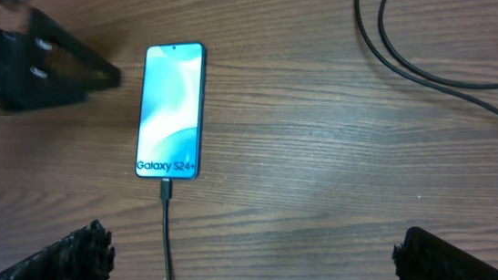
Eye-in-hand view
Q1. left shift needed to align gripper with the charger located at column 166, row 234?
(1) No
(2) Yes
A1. 2

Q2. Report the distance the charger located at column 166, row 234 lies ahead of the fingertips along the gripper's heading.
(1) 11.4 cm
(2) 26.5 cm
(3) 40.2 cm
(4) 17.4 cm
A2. 4

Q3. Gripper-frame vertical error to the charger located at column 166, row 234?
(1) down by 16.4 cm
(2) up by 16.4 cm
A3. 1

